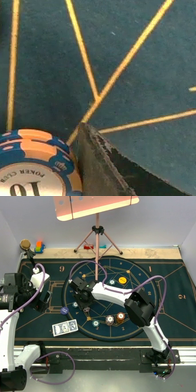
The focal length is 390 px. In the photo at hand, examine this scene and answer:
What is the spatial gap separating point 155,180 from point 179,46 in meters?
0.061

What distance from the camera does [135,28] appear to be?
136 mm

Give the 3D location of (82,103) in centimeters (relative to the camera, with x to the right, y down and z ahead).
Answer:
(-0.6, 0.2, 15.0)

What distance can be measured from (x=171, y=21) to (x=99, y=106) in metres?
0.041

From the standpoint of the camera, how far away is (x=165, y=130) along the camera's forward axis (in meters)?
0.160

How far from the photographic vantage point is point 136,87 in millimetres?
148

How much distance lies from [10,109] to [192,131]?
2.86 inches

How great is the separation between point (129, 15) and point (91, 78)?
27 mm

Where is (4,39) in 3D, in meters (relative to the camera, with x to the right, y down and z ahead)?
(-0.033, -0.021, 0.134)

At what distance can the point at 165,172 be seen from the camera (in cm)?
17.1

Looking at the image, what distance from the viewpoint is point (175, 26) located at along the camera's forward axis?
0.449ft

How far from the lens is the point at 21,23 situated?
131mm

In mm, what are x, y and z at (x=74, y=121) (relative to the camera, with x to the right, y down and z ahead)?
(-10, 9, 154)

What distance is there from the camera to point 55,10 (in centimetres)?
13.0

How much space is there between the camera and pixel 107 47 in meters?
0.139

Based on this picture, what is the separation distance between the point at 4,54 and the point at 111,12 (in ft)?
0.133

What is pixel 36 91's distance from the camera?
146 millimetres
